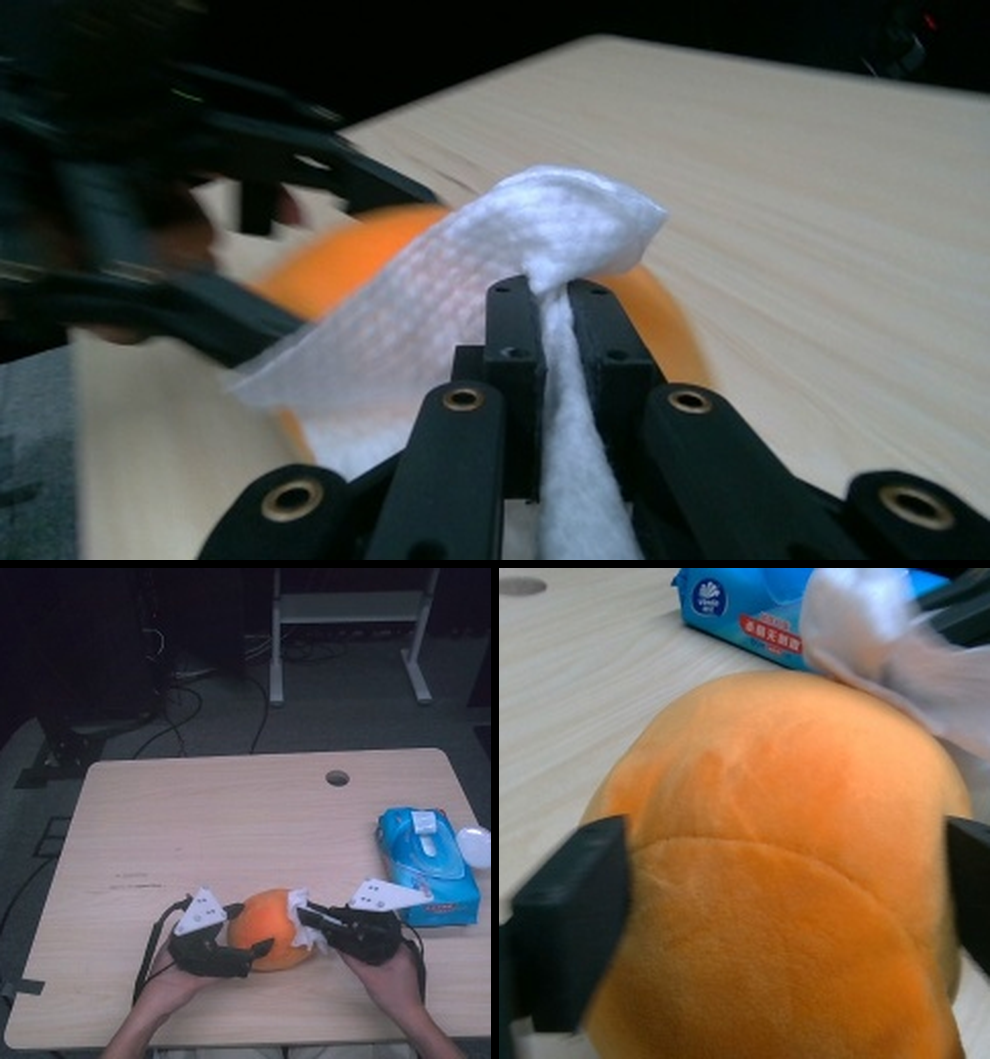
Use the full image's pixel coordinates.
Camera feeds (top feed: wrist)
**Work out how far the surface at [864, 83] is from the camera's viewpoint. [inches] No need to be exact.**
17 in.

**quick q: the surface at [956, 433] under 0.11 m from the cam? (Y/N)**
N.

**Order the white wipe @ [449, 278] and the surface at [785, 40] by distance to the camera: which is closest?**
The white wipe @ [449, 278].

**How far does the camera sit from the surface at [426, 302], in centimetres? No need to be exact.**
12 cm.

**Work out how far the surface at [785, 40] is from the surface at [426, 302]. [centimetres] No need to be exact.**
171 cm.

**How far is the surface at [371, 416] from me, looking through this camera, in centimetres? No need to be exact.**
12 cm.

